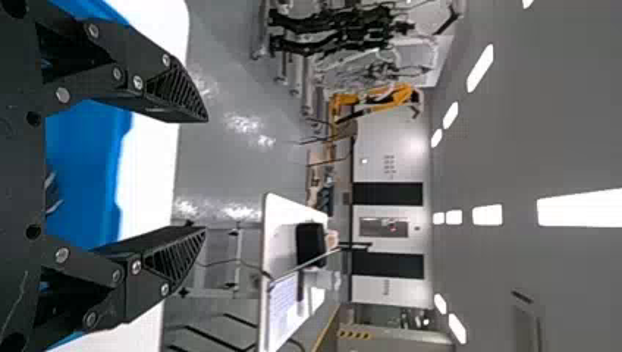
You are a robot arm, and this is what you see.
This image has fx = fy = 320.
1. I'd like the distance from the camera to point (386, 187).
Approx. 9.14 metres
2. What's the range from the camera to point (291, 194)?
Approx. 3.87 metres
3. Relative to the camera, is point (393, 203) farther off than point (495, 66)?
Yes
4. What's the depth to point (572, 91)?
Approx. 2.69 metres
